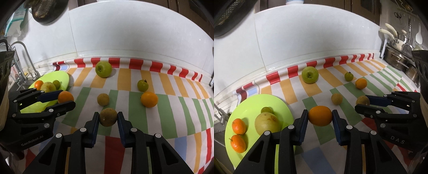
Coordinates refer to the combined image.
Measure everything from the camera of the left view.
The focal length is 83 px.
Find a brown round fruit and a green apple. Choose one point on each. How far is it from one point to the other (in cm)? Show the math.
Brown round fruit: pixel (108, 117), depth ≈ 10.6 cm
Green apple: pixel (103, 69), depth ≈ 21.8 cm
Gap across the image ≈ 9.6 cm
Depth gap = 21.8 - 10.6 = 11.2 cm
Distance = √(gap across the image² + depth gap²) = √(9.6² + 11.2²) = 14.8 cm
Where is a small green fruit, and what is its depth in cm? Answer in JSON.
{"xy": [143, 85], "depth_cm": 18.2}
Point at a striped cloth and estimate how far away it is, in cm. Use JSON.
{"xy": [167, 107], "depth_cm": 15.4}
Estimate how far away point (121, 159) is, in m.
0.098
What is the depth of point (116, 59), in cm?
25.3
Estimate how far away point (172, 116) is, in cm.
13.5
